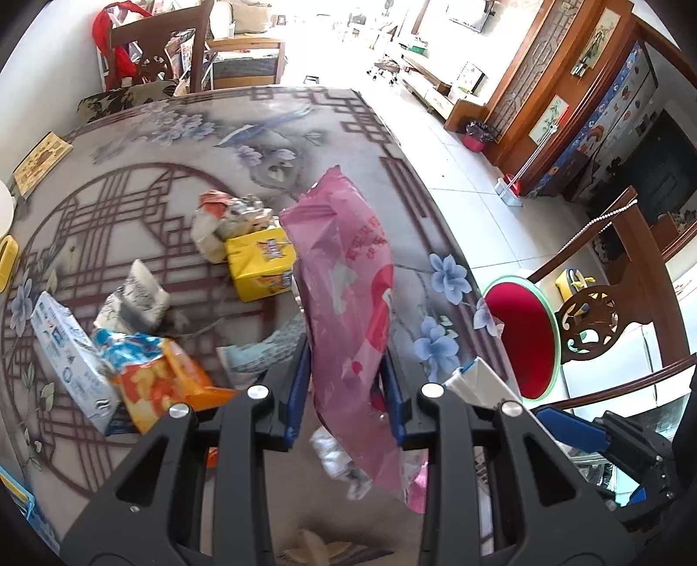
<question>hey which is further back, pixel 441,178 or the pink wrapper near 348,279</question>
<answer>Pixel 441,178.</answer>
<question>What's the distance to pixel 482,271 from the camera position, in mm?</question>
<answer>1386 mm.</answer>
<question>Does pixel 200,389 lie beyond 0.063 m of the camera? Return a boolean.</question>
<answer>True</answer>
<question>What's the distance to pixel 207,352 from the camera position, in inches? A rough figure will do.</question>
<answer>8 in.</answer>
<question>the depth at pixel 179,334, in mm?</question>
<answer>205 mm.</answer>
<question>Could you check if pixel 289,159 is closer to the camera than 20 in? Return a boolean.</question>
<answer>True</answer>
